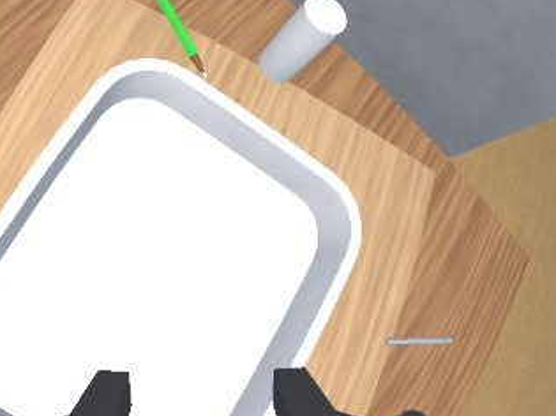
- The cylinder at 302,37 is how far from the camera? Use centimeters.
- About 28.8 centimetres.
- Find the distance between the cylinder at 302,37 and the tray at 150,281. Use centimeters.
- 18.1 centimetres
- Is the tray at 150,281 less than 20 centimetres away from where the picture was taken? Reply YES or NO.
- NO.
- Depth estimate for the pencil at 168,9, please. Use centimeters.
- The camera is 31.0 centimetres from the pencil at 168,9.
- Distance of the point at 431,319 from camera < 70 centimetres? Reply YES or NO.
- YES.
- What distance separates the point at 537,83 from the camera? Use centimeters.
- Approximately 56.1 centimetres.
